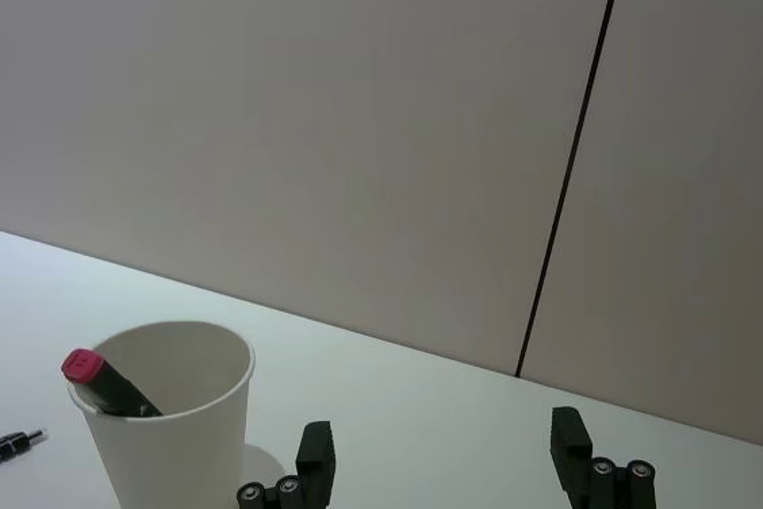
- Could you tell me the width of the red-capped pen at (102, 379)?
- 0.023 metres
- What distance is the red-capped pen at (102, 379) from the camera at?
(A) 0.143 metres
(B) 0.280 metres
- (B) 0.280 metres
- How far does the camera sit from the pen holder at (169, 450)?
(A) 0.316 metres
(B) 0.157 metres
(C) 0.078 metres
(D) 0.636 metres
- (A) 0.316 metres
